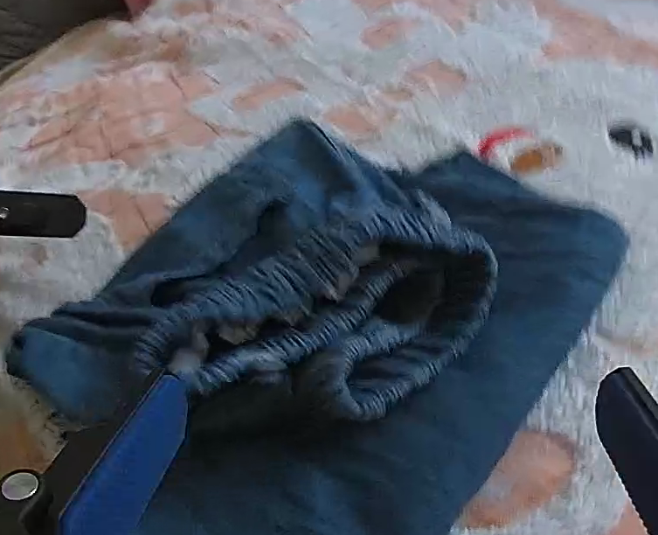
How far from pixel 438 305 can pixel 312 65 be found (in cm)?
29.4

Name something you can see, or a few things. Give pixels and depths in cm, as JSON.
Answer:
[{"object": "pants", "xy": [299, 533], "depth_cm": 15.5}]

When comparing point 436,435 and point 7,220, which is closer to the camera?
point 436,435

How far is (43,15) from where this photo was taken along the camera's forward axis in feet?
2.047

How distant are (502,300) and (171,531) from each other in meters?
0.147

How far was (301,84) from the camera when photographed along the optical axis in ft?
1.306

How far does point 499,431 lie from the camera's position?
0.165m

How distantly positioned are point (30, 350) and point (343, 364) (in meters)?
0.128

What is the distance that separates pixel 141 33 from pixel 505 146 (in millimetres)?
437

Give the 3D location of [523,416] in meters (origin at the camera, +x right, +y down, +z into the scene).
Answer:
(0.064, 0.051, 0.167)

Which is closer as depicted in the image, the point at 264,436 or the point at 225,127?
the point at 264,436

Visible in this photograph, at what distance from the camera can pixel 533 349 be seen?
0.594 feet

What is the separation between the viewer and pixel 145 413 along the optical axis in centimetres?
9.6

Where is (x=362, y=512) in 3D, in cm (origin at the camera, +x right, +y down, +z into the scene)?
(0.9, 7.6, 15.5)

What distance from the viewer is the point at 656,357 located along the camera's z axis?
0.588ft

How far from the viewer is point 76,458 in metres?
0.081

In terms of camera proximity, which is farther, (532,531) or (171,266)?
(171,266)

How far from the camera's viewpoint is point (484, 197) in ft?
0.744
